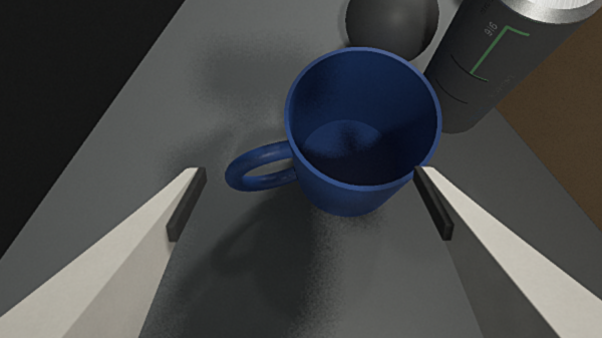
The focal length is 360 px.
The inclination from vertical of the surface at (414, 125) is 1 deg.
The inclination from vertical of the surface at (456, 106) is 0 deg.
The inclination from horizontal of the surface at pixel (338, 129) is 0 deg.
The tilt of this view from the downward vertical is 16 deg.
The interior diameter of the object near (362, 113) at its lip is 0.075 m.
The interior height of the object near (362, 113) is 0.088 m.
